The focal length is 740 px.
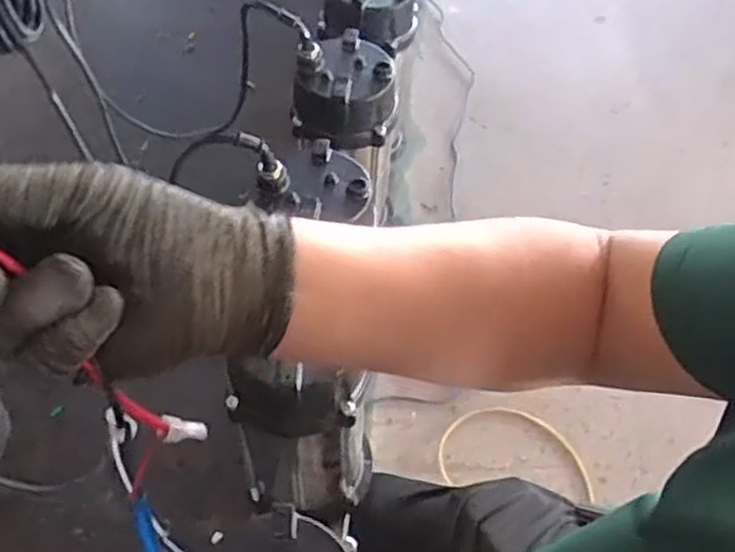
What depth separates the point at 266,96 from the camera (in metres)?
1.186

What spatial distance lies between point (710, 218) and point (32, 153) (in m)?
2.186

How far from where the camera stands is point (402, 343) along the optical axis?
395 millimetres

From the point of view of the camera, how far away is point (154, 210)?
30.9 cm

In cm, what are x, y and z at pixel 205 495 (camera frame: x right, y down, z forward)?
(-17.1, 23.2, 77.7)

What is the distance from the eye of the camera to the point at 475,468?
5.334 feet

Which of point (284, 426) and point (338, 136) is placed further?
point (338, 136)

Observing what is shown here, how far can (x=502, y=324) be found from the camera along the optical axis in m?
0.415

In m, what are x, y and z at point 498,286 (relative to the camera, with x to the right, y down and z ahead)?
(0.072, 0.006, 0.405)

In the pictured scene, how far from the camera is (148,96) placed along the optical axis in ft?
4.473

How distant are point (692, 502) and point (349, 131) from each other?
593 mm

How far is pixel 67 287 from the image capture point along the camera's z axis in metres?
0.284

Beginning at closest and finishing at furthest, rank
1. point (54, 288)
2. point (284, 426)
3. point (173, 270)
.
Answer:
point (54, 288) → point (173, 270) → point (284, 426)

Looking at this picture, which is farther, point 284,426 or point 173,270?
point 284,426

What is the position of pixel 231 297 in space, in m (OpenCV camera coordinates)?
(-0.061, 0.010, 0.331)

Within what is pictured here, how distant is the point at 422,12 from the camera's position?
272.2cm

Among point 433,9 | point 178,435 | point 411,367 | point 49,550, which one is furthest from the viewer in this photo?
point 433,9

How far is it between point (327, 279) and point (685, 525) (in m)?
0.196

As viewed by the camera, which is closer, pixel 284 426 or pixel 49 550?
pixel 284 426

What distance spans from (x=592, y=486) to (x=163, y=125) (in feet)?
3.886

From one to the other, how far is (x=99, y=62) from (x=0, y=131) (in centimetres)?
26.8

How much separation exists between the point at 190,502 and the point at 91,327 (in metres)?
0.535

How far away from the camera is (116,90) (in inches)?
53.17
